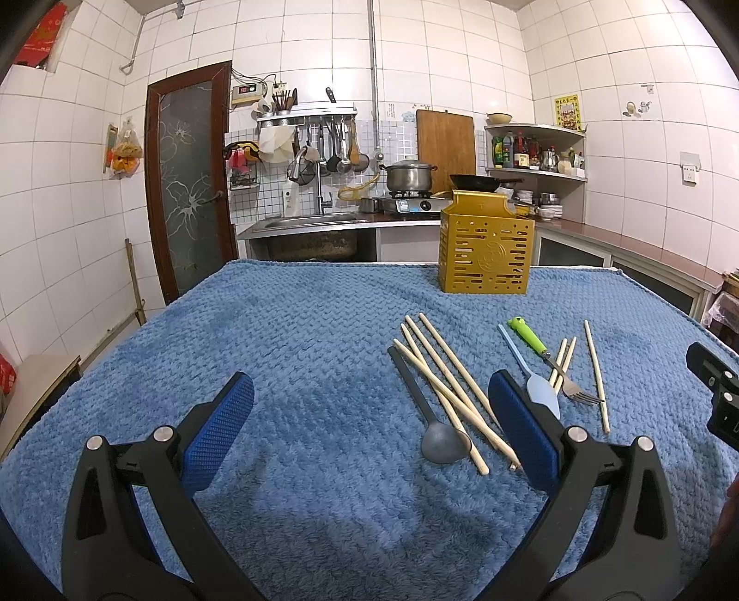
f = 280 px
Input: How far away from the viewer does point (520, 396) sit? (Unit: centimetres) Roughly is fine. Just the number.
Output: 8
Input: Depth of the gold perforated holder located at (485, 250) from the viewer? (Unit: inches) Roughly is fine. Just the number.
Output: 17
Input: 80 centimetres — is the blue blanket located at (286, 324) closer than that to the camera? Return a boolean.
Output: true
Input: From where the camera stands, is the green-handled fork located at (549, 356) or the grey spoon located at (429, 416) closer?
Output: grey spoon
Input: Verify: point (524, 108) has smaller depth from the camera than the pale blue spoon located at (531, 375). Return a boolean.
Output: false
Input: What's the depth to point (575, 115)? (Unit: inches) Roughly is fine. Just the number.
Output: 51
